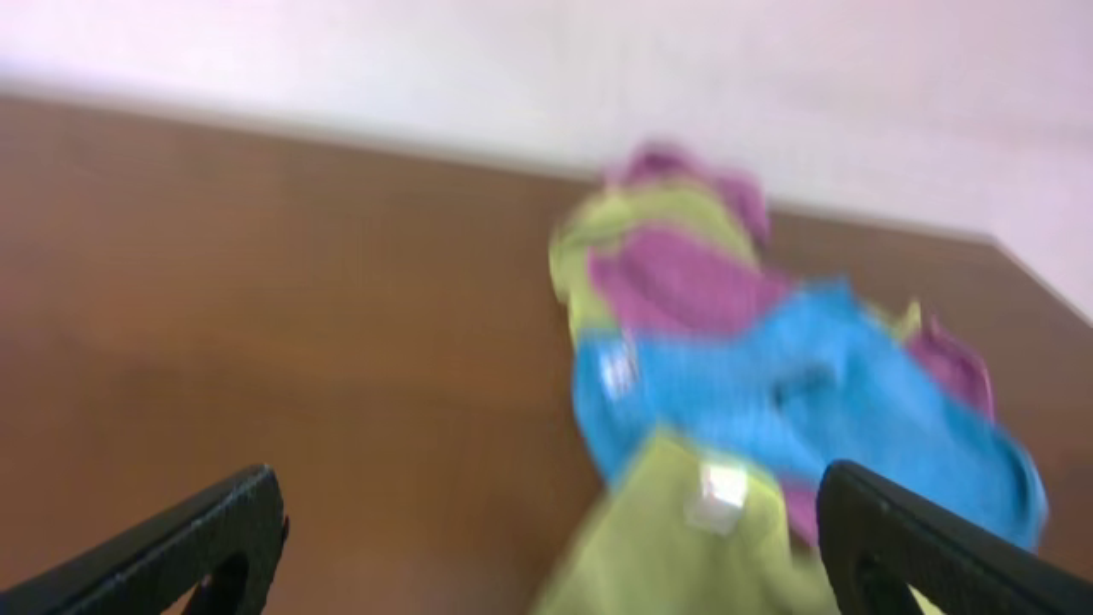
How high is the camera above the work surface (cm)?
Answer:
The camera is at 26.7 centimeters.
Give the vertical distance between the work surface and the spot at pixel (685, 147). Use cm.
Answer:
It's 4.9 centimeters up.
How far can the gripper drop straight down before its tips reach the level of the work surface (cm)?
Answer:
I'd estimate 18.1 centimeters.
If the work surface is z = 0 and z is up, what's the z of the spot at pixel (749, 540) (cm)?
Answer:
It's 2.2 centimeters up.
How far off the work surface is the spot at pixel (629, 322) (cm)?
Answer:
It's 2.1 centimeters up.
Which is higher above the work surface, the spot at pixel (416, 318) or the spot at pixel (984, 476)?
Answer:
It's the spot at pixel (984, 476).
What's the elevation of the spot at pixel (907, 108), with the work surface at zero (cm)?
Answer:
Its height is 12.8 centimeters.
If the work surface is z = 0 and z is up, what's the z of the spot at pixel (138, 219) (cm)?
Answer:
It's 0.0 centimeters up.
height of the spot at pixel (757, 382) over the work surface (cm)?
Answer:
It's 4.5 centimeters up.
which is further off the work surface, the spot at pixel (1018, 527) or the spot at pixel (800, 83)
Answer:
The spot at pixel (800, 83) is higher.
